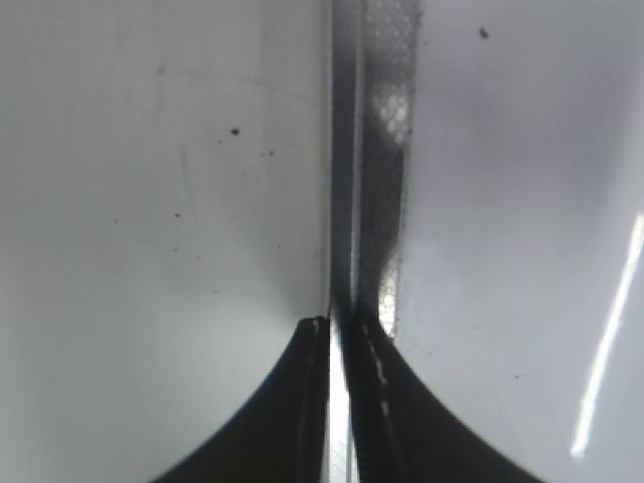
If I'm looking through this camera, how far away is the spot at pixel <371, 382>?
3.4 inches

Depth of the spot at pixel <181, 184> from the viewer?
4.2 inches

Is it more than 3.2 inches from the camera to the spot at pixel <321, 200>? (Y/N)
Y

